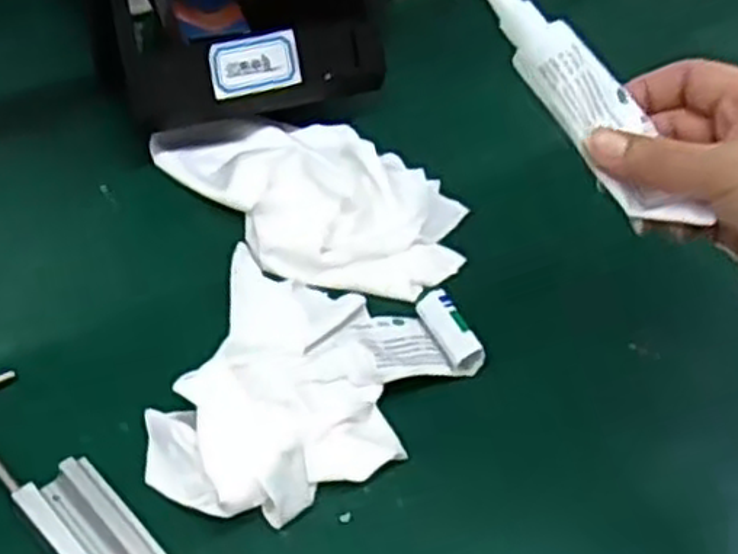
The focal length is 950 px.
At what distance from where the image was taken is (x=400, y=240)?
20.13 inches

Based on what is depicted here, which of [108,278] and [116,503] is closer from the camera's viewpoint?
[116,503]

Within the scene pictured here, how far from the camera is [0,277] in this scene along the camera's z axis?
0.473 m

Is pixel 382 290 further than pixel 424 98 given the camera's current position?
No

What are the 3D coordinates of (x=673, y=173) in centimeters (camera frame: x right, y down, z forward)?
(11.5, -3.9, 38.7)

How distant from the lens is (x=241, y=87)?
529mm

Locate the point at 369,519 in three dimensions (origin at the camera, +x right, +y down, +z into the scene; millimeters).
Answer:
(0, 104, 411)

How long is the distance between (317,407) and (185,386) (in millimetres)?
61

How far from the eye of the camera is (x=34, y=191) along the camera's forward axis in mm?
515

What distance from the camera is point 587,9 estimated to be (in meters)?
0.717

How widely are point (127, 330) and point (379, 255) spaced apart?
0.448ft

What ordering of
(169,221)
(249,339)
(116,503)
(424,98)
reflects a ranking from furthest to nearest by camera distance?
(424,98) → (169,221) → (249,339) → (116,503)

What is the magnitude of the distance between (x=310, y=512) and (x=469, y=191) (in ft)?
0.730

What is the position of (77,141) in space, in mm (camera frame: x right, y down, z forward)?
(-169, -79, 540)

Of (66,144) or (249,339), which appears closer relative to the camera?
(249,339)

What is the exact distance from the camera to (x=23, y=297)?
1.528 ft

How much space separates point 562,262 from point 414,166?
100 millimetres

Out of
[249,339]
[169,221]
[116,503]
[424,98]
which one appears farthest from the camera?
[424,98]

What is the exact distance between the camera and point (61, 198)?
513 millimetres

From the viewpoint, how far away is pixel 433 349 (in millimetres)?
467

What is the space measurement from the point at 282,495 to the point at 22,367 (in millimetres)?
144

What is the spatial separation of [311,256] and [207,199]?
73mm

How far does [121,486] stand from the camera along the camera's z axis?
394 mm
